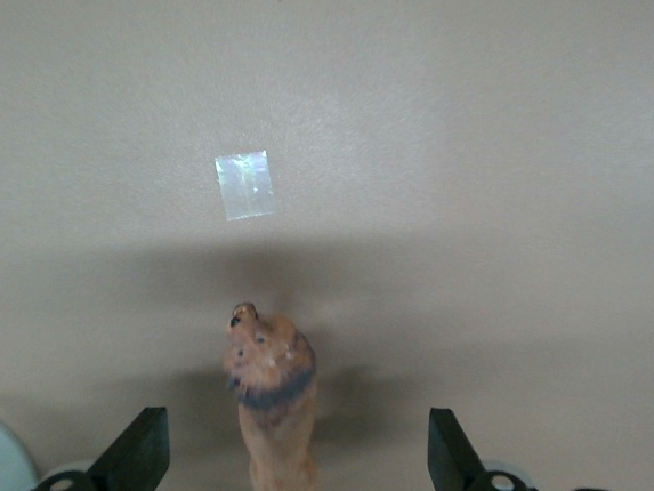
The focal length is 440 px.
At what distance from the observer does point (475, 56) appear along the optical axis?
219mm

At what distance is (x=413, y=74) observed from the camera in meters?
0.217

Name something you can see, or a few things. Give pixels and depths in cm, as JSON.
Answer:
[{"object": "lion statue", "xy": [274, 412], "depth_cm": 15.3}]

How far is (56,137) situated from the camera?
20.1 centimetres

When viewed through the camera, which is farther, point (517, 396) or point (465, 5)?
point (517, 396)

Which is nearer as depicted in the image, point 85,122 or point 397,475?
point 85,122

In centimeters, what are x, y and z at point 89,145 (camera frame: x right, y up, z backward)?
(-10.9, 4.6, -20.2)

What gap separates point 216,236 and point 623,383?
236 mm

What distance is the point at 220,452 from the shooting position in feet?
0.729

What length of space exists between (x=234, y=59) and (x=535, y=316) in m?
0.201

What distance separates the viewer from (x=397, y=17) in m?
0.213

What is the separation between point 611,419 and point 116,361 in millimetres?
267

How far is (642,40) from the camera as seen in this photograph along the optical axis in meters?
0.228

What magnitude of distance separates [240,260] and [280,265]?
0.019 metres

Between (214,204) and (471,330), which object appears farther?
(471,330)

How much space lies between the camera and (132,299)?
8.29 inches

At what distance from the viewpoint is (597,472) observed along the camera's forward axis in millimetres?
248

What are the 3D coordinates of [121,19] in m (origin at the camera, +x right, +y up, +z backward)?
(-0.093, 0.102, -0.199)
